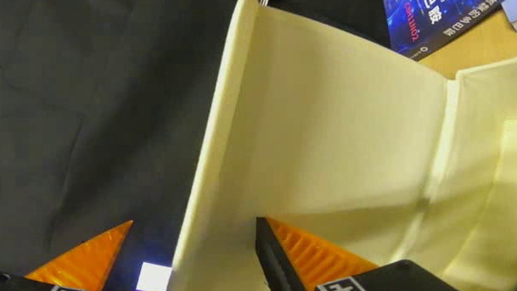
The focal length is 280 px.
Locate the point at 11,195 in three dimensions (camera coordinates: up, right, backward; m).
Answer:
(-0.229, -0.769, -0.626)

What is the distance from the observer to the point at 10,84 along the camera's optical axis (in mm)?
605

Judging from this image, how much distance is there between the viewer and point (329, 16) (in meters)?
0.803

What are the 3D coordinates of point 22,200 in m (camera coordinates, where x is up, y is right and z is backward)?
(-0.241, -0.724, -0.638)

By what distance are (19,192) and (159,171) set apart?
492mm

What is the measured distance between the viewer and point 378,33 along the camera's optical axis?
2.723ft

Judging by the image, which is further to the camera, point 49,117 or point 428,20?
point 49,117

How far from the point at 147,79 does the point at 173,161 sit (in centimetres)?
28.0

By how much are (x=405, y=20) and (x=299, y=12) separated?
1.555ft

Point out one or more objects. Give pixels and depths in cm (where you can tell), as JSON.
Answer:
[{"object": "wooden table", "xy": [498, 38]}, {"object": "black cloth wall", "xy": [91, 72], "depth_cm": 67.7}]

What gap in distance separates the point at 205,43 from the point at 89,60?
35.7 cm

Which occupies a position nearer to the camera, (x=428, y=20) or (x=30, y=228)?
(x=428, y=20)

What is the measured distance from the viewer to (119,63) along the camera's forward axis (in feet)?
2.283

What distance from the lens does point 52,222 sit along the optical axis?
67.1 cm

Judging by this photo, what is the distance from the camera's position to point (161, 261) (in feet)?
2.515

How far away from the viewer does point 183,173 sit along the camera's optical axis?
2.495 ft

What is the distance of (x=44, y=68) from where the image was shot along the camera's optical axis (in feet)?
2.087
